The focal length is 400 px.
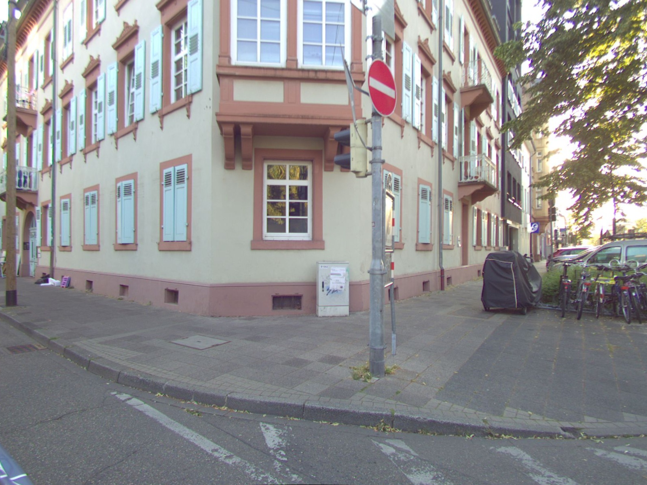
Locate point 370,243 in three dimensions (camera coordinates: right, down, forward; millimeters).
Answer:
(989, 24, 8619)

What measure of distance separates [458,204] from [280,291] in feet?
31.3

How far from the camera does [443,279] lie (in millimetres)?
12602

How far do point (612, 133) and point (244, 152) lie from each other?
10142 millimetres

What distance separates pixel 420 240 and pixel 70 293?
10923 millimetres

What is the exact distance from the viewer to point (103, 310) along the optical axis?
8.84 m

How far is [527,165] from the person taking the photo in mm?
36761

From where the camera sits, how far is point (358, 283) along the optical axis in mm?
8191

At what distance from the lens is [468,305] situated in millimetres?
9466

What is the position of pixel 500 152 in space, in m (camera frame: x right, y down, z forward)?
(9.98, -4.96, 23.35)

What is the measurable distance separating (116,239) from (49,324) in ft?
13.3

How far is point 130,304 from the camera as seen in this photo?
9.67 meters

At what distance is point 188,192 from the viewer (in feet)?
27.5

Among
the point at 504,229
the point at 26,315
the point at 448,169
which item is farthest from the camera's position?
the point at 504,229

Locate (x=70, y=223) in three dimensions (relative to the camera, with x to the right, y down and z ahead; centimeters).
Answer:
(-886, -65, 1373)

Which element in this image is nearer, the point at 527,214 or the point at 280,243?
the point at 280,243

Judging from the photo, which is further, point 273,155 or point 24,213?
point 24,213

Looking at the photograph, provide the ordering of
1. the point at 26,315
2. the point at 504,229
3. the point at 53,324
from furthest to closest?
the point at 504,229 > the point at 26,315 > the point at 53,324

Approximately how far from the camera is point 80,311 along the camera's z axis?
881 cm

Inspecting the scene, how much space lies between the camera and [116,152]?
11010 mm

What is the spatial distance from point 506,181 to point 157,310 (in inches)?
841

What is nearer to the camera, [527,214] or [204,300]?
[204,300]

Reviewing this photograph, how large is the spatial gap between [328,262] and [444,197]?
7087mm
